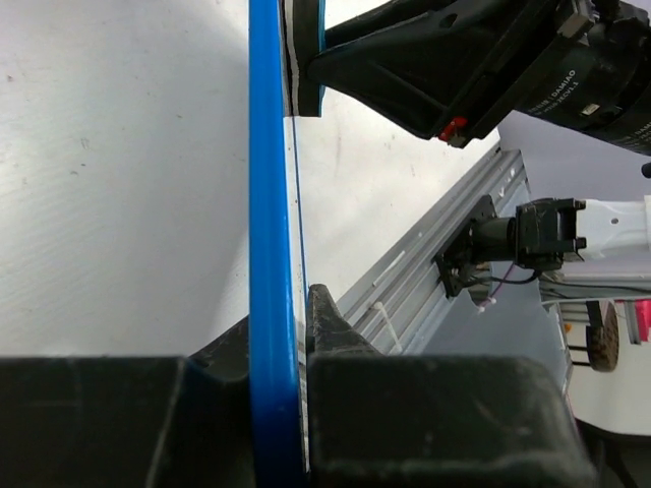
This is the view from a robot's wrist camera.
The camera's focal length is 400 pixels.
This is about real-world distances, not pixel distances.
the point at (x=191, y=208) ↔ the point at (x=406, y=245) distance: 27.6 cm
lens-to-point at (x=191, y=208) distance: 27.9 cm
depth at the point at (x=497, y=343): 65.5 cm
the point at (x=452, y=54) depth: 18.9 cm
